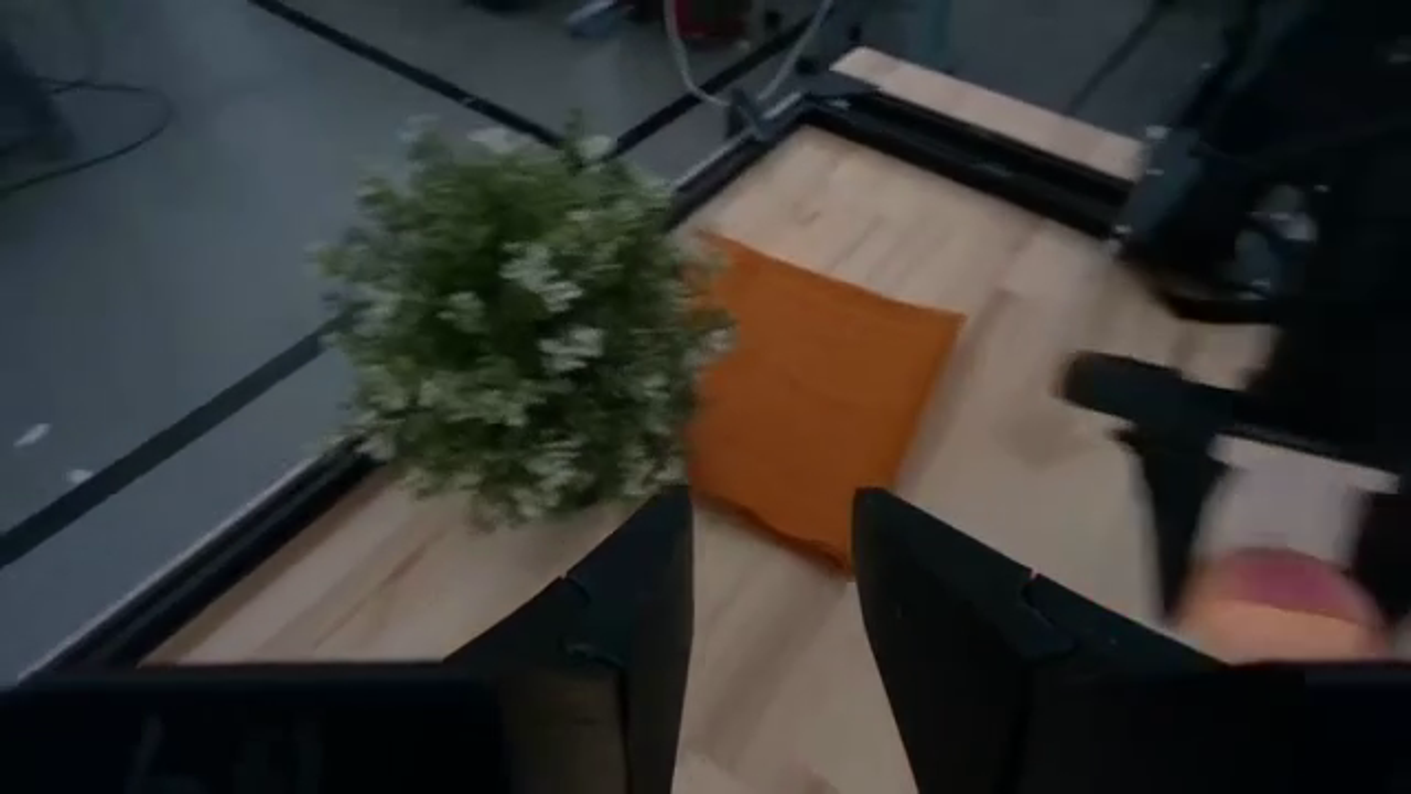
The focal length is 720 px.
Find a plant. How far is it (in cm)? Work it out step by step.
Location: (532, 331)
Opposite edges: (500, 151), (562, 512)
Size in pixels = sqrt((562 - 500)^2 + (512 - 151)^2) = 366 px
Physical size ≈ 15.6 cm
Depth = focal length * physical size / size in pixels = 720 * 15.6 / 366 = 30.7 cm
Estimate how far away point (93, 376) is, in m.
1.610
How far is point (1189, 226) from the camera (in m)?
0.565
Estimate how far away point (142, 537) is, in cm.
135.6
